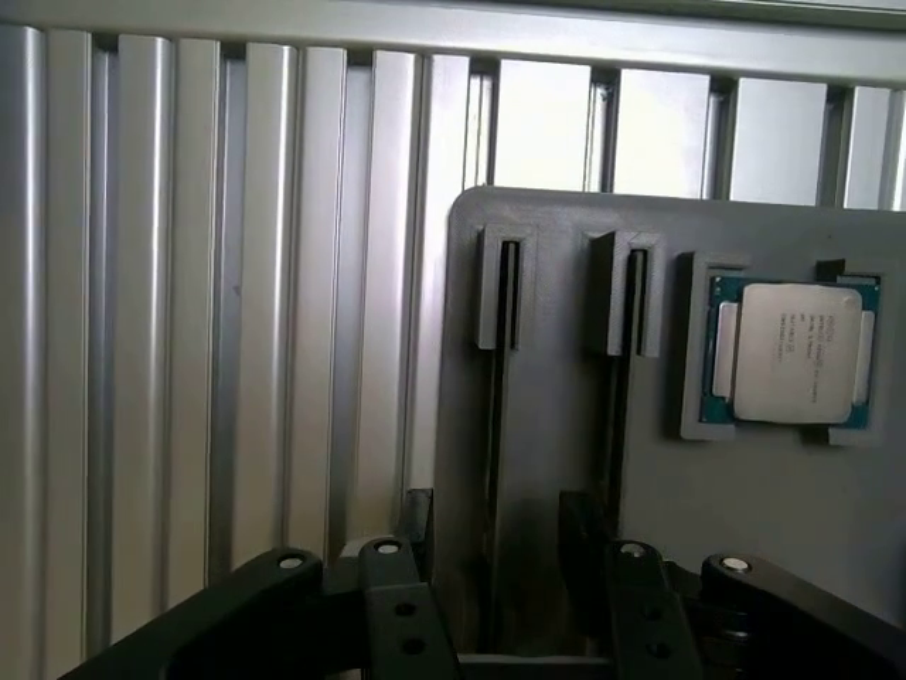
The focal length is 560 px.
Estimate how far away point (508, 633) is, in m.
0.184
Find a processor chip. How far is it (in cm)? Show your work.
Pixel: (797, 346)
Opposite edges: (792, 422), (803, 285)
Span in the image = sqrt((803 - 792)^2 + (422 - 285)^2) = 137 px
True span: about 4.2 cm
Depth = focal length * true span / span in the image = 560 * 4.2 / 137 = 17.2 cm
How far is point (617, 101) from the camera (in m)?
0.183
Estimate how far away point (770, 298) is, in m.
0.166
